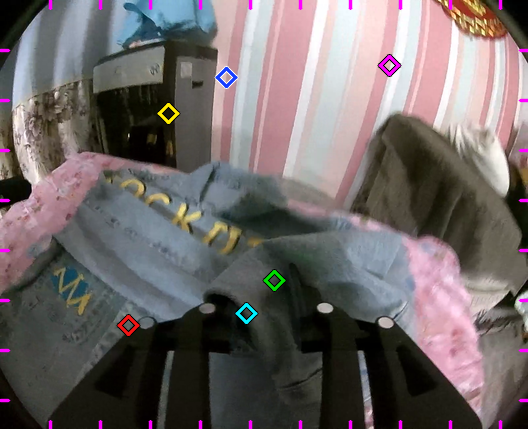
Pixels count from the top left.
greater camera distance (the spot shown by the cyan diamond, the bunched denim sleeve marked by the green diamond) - the bunched denim sleeve marked by the green diamond
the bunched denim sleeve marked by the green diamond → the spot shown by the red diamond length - 15.0 centimeters
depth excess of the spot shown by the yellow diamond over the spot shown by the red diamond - 34.7 centimeters
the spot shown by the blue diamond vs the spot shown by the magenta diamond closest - the spot shown by the magenta diamond
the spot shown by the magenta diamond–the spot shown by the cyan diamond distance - 81.0 centimeters
